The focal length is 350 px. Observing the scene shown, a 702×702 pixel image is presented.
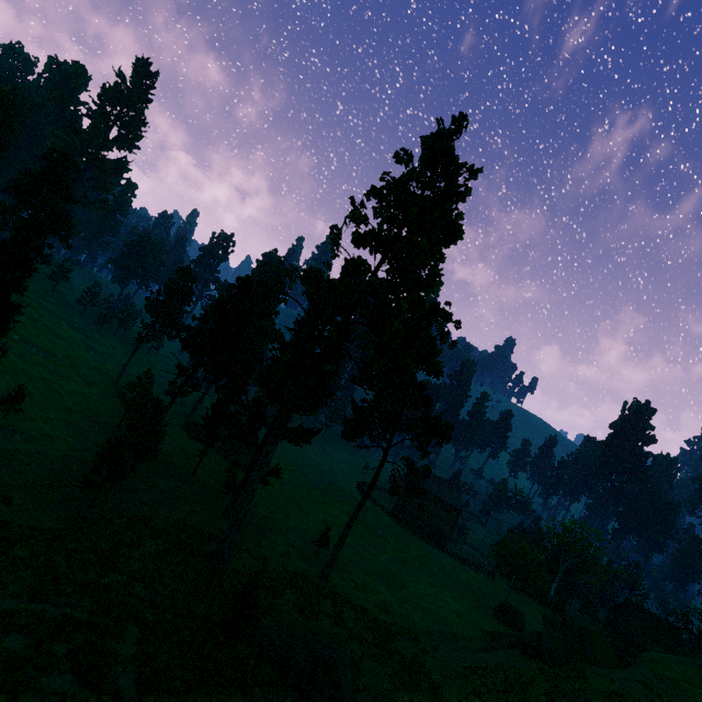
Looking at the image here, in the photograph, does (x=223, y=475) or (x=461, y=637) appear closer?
(x=461, y=637)

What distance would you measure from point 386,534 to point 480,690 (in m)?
37.4

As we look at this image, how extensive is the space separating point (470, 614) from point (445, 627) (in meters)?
8.97

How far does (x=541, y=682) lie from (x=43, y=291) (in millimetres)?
100932

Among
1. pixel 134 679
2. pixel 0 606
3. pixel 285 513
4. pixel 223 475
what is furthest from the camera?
pixel 223 475

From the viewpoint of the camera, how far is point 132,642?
15609 mm

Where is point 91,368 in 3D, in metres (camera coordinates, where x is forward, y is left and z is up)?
(60.88, 44.99, -2.95)

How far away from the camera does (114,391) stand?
59.6 meters

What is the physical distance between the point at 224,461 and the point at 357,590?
31.7 meters

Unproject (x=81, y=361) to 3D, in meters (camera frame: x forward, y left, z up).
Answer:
(59.97, 46.01, -1.78)

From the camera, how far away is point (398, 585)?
1692 inches

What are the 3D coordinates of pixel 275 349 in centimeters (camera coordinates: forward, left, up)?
(4112, 880, 19)

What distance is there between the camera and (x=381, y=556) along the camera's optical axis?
166ft

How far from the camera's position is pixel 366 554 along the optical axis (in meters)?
48.5

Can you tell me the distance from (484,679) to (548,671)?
4367 mm

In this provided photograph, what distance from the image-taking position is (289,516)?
49.1 metres

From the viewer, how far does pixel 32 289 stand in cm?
7144

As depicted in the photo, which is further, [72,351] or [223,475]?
[72,351]

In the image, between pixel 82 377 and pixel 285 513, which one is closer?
pixel 285 513

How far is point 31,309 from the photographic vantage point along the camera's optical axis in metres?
62.7

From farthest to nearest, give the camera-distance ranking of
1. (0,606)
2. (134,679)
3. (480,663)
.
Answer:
(480,663), (0,606), (134,679)

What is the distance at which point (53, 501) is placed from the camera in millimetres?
26203

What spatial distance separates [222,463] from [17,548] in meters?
38.5
